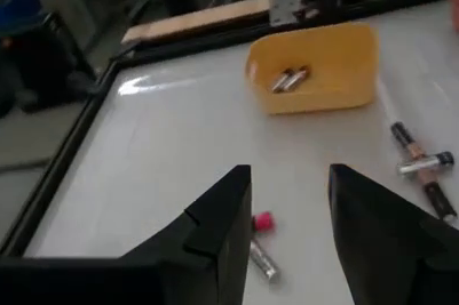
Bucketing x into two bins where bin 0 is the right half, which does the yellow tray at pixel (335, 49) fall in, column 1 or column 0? Column 0.
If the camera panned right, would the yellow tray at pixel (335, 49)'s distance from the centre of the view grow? No.
